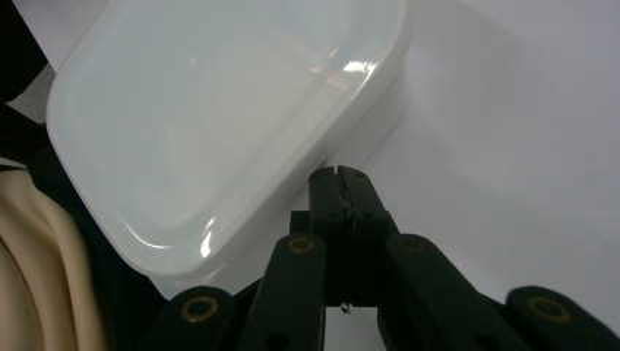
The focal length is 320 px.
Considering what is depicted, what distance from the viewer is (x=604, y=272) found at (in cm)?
11.3

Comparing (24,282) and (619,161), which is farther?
(24,282)

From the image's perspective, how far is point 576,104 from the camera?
4.95 inches

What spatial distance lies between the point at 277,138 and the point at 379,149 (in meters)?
0.05

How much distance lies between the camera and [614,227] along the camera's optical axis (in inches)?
4.52

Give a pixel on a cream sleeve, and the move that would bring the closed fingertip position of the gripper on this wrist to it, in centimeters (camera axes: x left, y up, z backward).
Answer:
(28, 269), offset (23.8, -7.1, -14.5)

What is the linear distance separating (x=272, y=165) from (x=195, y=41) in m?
0.09

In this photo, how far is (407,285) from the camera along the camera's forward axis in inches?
2.36

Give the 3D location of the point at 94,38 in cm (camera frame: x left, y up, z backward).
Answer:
(12.4, 7.8, -18.1)

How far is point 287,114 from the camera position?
0.13 metres

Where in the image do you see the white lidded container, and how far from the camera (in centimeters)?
(220,125), 14.5 centimeters

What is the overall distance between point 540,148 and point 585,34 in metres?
0.05

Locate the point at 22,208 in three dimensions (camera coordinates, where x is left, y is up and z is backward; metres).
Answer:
(0.271, -0.031, -0.298)

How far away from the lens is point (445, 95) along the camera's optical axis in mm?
143

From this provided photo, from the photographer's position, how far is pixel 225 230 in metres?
0.12

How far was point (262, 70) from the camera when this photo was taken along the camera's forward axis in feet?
0.47

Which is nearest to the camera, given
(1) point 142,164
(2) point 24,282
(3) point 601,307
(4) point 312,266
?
(4) point 312,266

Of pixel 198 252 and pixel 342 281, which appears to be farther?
pixel 198 252
